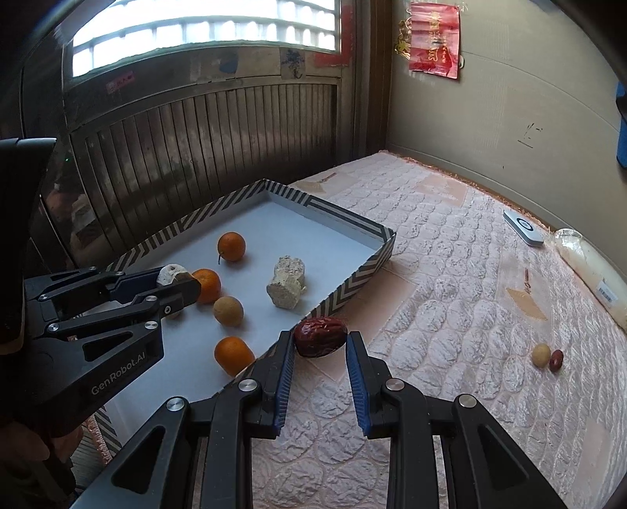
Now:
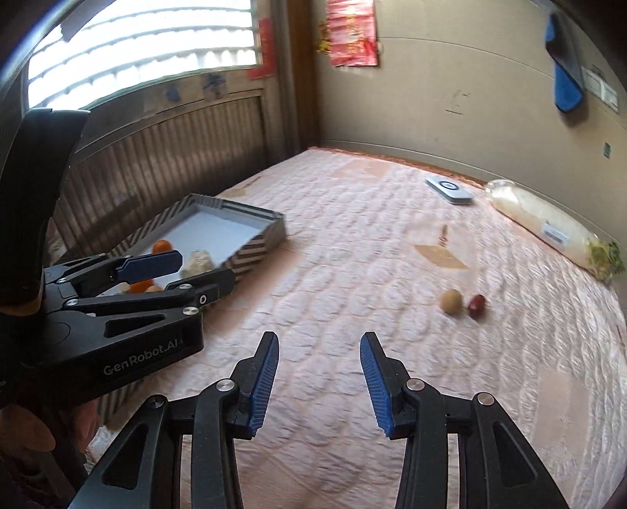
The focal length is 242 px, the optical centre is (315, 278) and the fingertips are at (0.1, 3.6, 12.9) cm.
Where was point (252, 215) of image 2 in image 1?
[353, 224]
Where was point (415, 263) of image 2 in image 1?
[509, 309]
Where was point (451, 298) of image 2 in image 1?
[544, 353]
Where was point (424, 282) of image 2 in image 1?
[518, 331]
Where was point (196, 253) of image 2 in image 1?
[285, 260]
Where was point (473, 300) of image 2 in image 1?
[555, 355]
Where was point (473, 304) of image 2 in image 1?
[555, 359]
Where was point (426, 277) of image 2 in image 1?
[519, 325]
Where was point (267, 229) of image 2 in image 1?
[382, 248]
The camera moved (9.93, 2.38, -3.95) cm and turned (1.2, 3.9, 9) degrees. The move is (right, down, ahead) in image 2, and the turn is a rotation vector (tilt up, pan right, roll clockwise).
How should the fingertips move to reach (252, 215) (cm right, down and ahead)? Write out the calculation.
Same point in image 1: (353, 224)
Lens distortion: small
Without the rotation = (353, 224) rotated by (-1.2, -3.9, -9) degrees = (328, 226)
Shift in x = 328 - 252 = 76 px
Pixels from centre = 328 - 315 = 13 px
Depth = (focal length * move right - pixels from centre * move ahead) / shift = (242 * 9.93 - 13 * (-3.95)) / 76 = (2403.06 - (-51.35)) / 76 = 2454.41 / 76 = 32.3 cm
Right of the camera: about -8.7 cm
Down from the camera: about -8.7 cm
Offset = (right, down, depth) - fingertips = (-8.7, -8.7, 32.3) - (0.1, 3.6, 12.9) = (-8.8, -12.3, 19.4) cm
Between the fingers? no
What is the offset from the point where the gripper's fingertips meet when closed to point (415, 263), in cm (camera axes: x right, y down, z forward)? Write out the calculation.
Same point in image 1: (509, 309)
Lens distortion: too large to triangulate
Estimated depth: about 26.8 cm
Right of the camera: about 11.9 cm
Down from the camera: about -1.7 cm
Offset = (right, down, depth) - fingertips = (11.9, -1.7, 26.8) - (0.1, 3.6, 12.9) = (11.8, -5.3, 13.9) cm
Between the fingers? no
